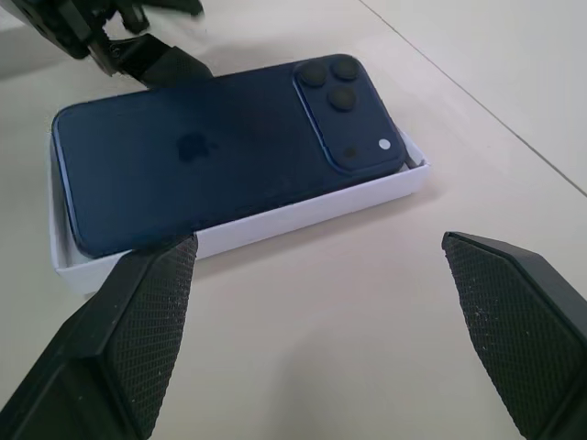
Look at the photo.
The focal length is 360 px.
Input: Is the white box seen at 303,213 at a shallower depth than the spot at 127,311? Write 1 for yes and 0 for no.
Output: 0
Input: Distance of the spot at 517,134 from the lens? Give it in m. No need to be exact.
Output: The camera is separated from the spot at 517,134 by 0.24 metres.
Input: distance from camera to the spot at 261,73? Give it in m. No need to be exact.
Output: The spot at 261,73 sits 0.20 metres from the camera.
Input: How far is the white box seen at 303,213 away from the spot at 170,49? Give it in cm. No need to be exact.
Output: Straight-line distance, the white box seen at 303,213 to the spot at 170,49: 13 centimetres.
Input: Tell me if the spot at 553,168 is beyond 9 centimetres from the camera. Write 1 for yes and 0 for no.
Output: 1
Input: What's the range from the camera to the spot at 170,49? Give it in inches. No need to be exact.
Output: Seen from the camera, the spot at 170,49 lies at a depth of 9 inches.
